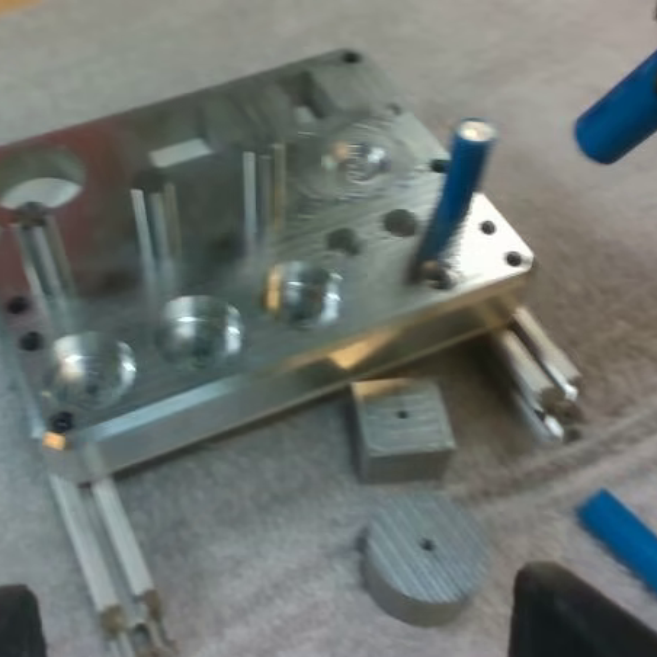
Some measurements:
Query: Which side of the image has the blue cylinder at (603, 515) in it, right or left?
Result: Right.
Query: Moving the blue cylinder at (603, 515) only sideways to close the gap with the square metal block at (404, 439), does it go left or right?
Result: Left.
